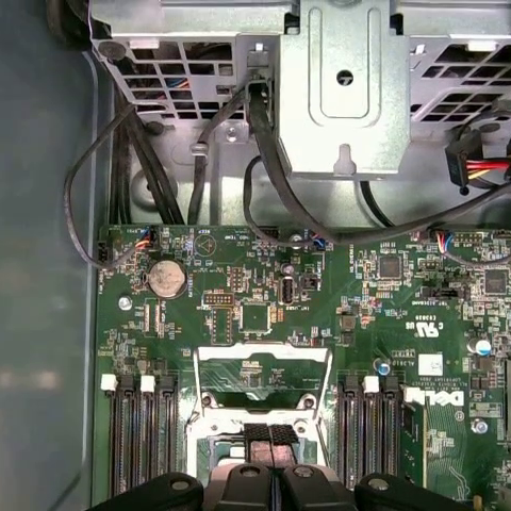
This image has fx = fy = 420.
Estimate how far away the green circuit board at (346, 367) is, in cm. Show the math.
Real size: about 22.5 cm
Edges: (95, 363), (505, 370)
Size in pixels = sqrt((505 - 95)^2 + (370 - 363)^2) = 410 px
Distance = focal length * real size / size in pixels = 420 * 22.5 / 410 = 23.0 cm
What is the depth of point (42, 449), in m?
0.180
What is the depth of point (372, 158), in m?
0.154
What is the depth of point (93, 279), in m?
0.232
